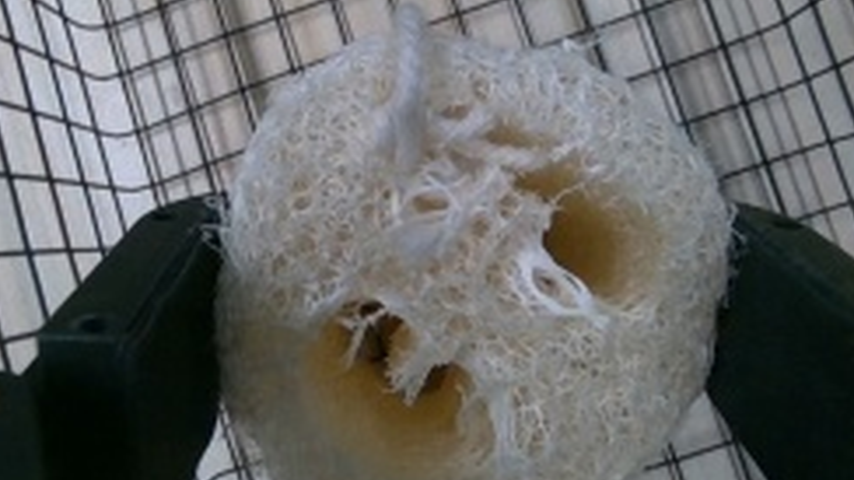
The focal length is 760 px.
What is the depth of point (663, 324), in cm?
7.5
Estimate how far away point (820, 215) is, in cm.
16.0
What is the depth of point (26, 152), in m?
0.178
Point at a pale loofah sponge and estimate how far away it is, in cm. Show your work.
Position in the image: (474, 282)
Edges: (225, 228), (704, 363)
Size in pixels = sqrt((704 - 225)**2 + (363 - 228)**2) = 498 px
Real size ~ 5.0 cm
Depth = focal length * real size / size in pixels = 760 * 5.0 / 498 = 7.6 cm
